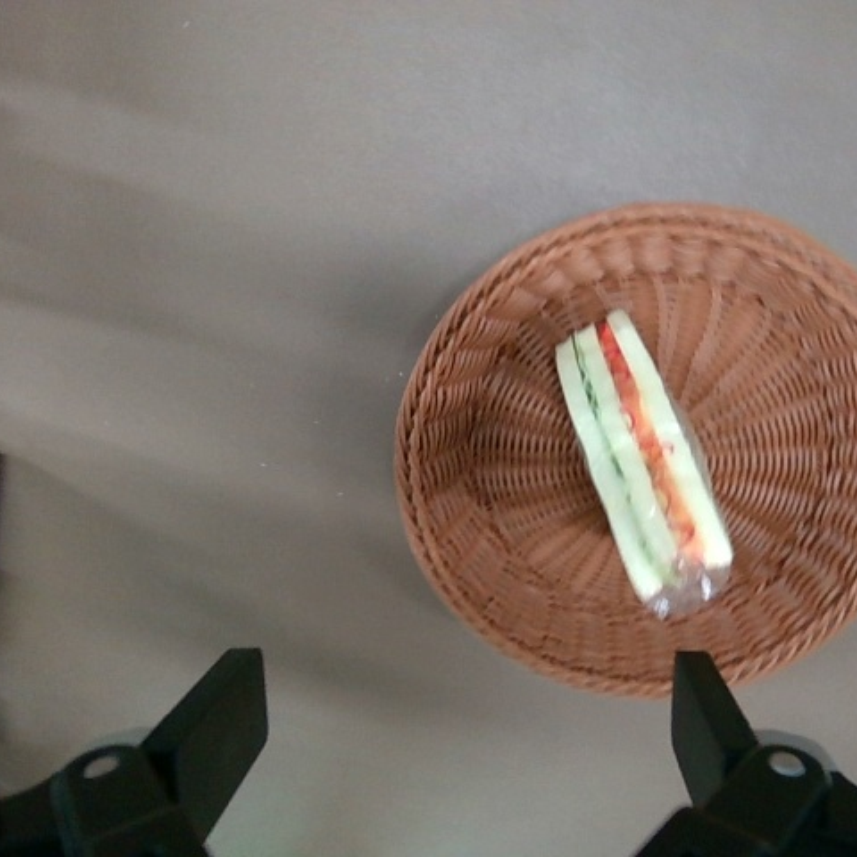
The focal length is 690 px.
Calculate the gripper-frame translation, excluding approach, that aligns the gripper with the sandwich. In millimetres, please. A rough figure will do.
71 mm to the right and 7 mm up in the end effector's frame.
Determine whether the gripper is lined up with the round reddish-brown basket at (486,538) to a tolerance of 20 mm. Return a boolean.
false
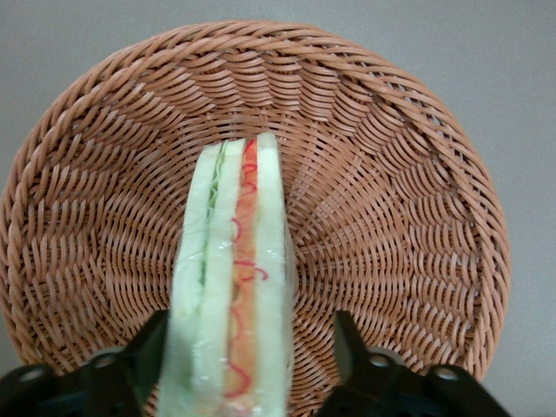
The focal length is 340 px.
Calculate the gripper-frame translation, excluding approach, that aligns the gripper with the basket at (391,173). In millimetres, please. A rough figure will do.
83 mm to the right and 68 mm up in the end effector's frame.
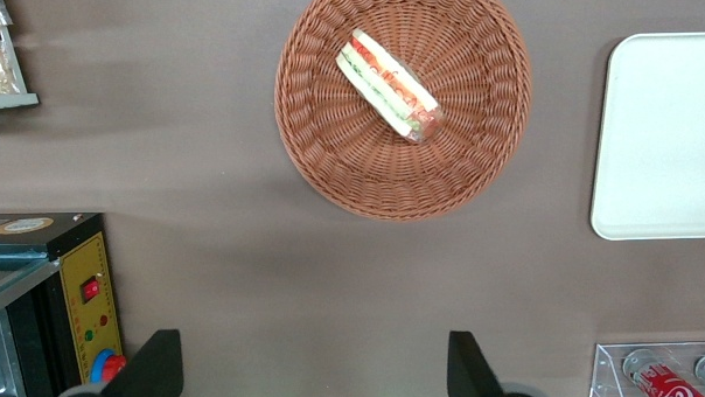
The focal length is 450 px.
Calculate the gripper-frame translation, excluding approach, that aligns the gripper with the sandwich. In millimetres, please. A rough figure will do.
54 mm to the right and 112 mm up in the end effector's frame.
